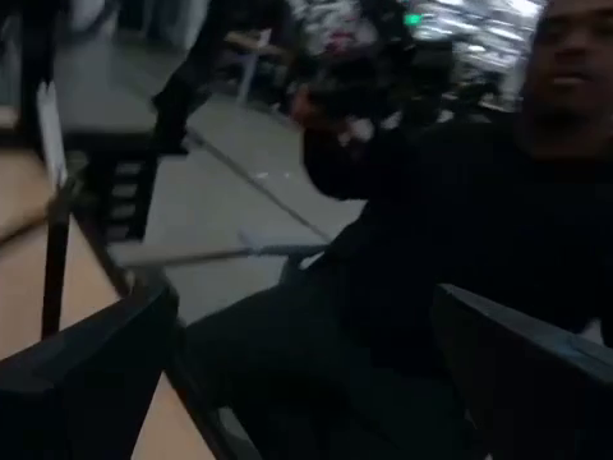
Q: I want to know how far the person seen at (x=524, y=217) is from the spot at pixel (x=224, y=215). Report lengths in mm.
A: Around 2027 millimetres
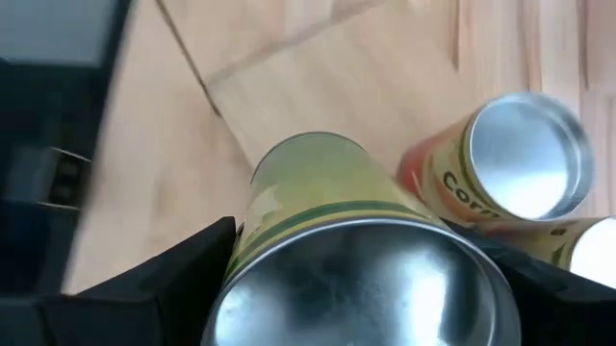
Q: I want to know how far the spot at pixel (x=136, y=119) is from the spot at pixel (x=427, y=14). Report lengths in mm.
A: Around 313 millimetres
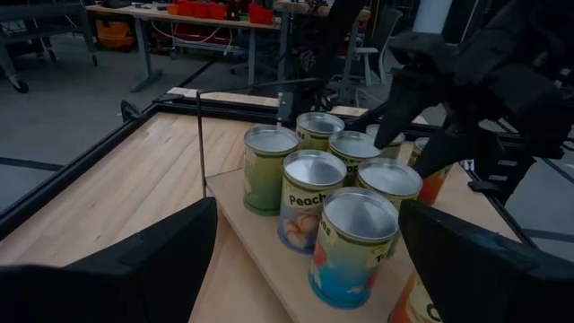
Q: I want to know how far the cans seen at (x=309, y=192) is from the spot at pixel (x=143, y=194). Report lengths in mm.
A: Around 294 millimetres
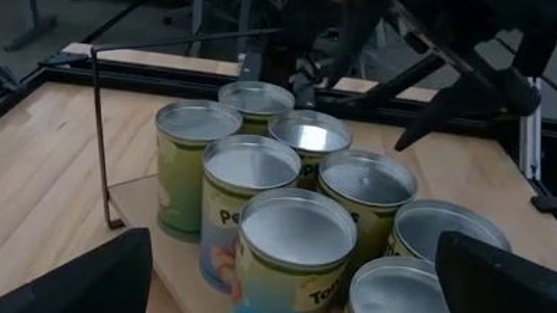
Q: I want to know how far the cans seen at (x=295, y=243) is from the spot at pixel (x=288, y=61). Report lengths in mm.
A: Around 469 millimetres
